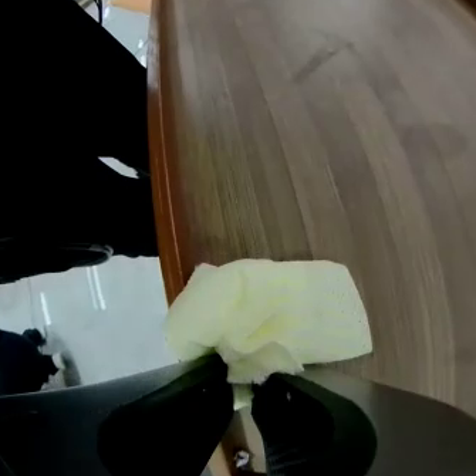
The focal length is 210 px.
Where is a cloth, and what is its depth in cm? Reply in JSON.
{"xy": [269, 316], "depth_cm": 9.8}
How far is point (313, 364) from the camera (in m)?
0.093
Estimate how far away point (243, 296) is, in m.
0.099
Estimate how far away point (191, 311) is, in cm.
9.8
